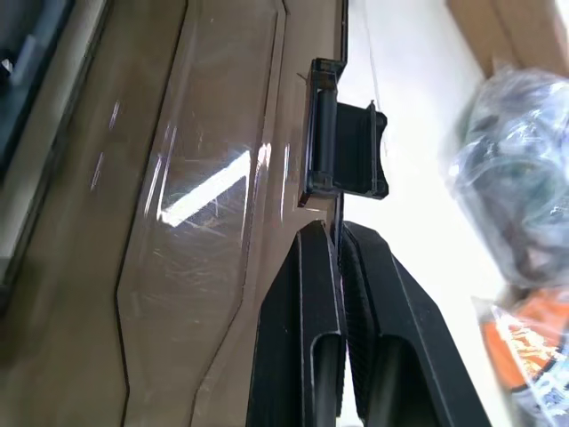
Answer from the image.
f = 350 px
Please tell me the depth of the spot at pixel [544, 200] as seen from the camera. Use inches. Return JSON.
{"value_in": 12.8}
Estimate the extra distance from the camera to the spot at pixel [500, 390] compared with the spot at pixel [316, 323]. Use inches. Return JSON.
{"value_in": 9.3}
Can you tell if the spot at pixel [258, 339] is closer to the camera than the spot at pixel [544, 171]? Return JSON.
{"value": true}
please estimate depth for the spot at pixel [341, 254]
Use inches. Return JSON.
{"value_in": 3.2}
